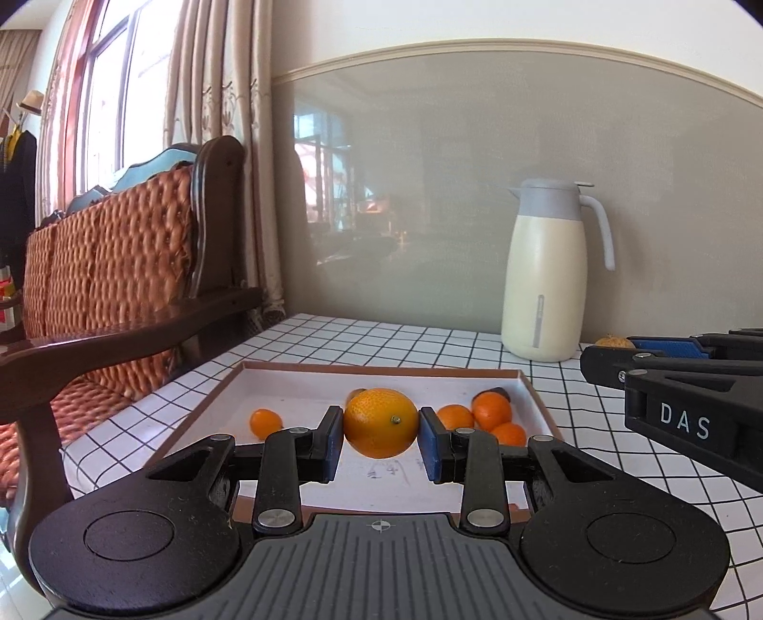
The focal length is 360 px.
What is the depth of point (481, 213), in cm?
61.6
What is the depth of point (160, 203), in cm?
65.0
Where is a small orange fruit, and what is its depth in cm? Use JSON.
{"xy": [263, 422], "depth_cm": 33.4}
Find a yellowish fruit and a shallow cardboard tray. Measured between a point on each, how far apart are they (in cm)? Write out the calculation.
Yellowish fruit: at (380, 418), depth ≈ 14.0 cm
Shallow cardboard tray: at (298, 390), depth ≈ 41.9 cm
Difference across the image ≈ 10.6 cm
Depth difference = 41.9 - 14.0 = 27.9 cm
Total distance = √(difference across the image² + depth difference²) = √(10.6² + 27.9²) = 29.8 cm
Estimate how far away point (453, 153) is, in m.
0.60
